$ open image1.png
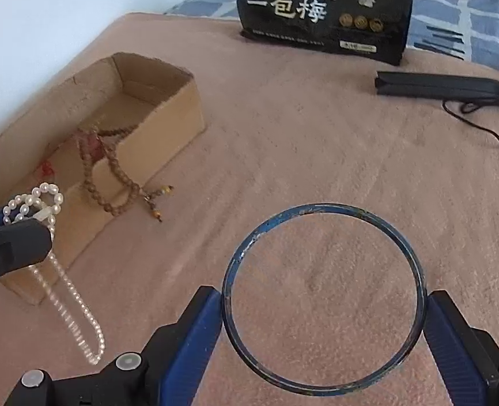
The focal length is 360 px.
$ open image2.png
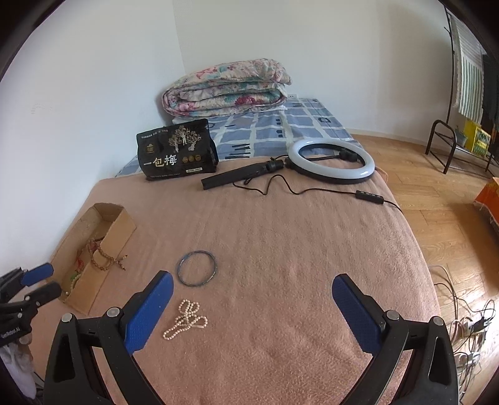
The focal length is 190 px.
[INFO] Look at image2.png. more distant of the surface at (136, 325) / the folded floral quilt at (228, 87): the folded floral quilt at (228, 87)
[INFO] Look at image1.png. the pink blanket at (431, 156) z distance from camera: 29.9 cm
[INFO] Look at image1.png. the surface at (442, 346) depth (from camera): 8.6 cm
